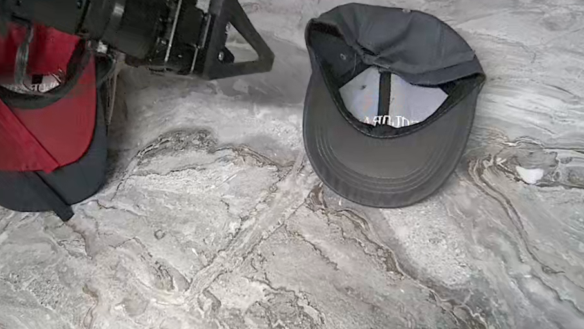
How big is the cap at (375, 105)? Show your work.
Physical span: about 16.9 cm
Edges: (304, 103), (474, 108)
Span in pixels = sqrt((474 - 304)^2 + (108 - 103)^2) = 170 px
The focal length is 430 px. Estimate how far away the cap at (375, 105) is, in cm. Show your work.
Depth = focal length * physical span / span in pixels = 430 * 16.9 / 170 = 42.7 cm
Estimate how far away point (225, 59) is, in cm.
39.1
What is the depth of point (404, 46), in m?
0.510
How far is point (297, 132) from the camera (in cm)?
52.6
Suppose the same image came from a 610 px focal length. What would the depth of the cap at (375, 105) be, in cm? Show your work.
Depth = focal length * physical span / span in pixels = 610 * 16.9 / 170 = 60.6 cm
